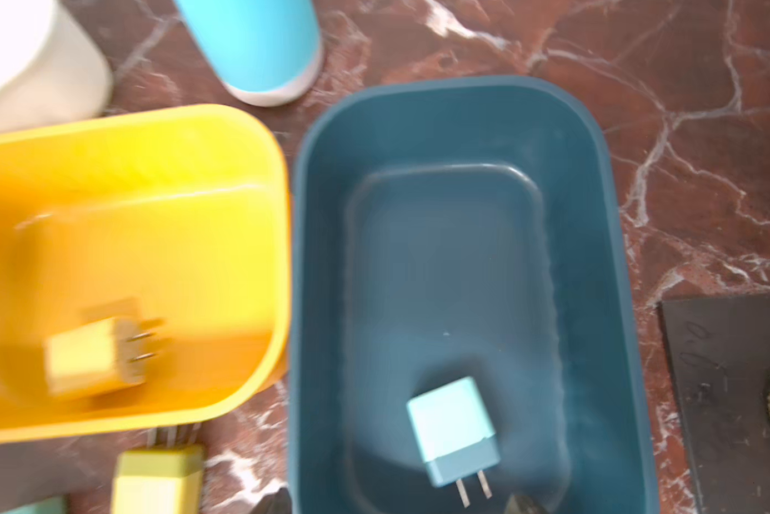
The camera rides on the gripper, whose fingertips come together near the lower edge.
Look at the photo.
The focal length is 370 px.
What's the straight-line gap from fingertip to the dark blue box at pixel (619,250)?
156mm
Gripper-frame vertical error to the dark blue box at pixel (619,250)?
up by 25mm
